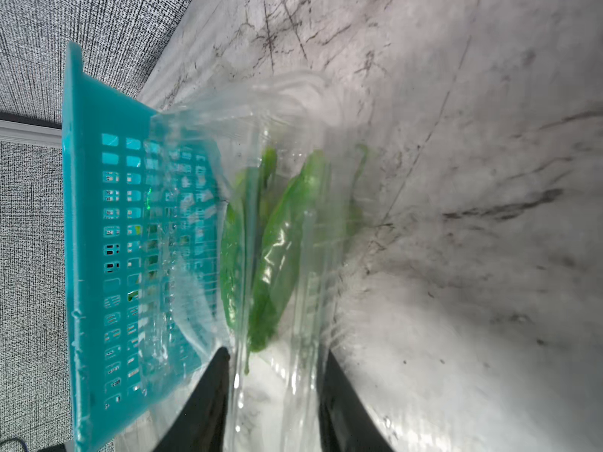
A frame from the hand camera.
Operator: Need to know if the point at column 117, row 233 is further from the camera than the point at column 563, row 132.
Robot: yes
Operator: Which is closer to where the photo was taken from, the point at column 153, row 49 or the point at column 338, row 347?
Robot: the point at column 338, row 347
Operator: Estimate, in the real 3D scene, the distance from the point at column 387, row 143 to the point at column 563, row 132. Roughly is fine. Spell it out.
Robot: five centimetres
